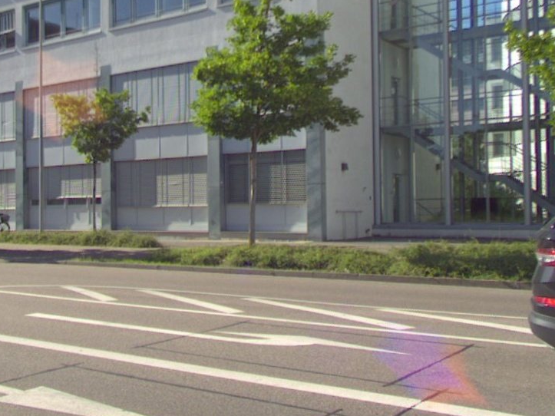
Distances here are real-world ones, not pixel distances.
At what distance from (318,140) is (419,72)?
10036 mm

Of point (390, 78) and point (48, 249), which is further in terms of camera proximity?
point (390, 78)

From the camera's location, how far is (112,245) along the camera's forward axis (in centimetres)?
2536

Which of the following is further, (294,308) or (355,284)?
(355,284)

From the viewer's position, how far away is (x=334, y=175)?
88.1ft

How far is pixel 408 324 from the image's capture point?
30.7 ft

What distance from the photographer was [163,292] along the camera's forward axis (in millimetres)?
12800

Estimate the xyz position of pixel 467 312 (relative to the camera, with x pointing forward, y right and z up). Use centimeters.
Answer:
(1074, 243, -132)

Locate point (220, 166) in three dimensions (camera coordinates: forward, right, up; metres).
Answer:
(28.00, -2.11, 1.46)

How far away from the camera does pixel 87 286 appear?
13.8 metres

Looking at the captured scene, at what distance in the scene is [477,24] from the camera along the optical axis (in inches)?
1238

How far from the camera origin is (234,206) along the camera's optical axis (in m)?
28.0

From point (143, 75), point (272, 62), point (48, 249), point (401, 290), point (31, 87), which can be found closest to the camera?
point (401, 290)

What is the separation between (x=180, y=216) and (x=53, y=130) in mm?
7728

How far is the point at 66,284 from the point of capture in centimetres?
1409

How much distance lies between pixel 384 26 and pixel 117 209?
41.5ft

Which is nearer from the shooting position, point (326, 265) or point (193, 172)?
point (326, 265)

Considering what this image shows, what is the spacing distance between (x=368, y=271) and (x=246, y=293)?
14.2 feet

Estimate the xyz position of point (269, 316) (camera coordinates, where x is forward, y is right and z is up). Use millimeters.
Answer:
(9862, -134, -1332)

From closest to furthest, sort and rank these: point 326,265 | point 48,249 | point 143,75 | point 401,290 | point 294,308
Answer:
1. point 294,308
2. point 401,290
3. point 326,265
4. point 48,249
5. point 143,75

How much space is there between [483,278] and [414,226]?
13830 millimetres

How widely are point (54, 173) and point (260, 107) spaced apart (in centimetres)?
1746

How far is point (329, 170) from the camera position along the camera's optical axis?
26451 millimetres
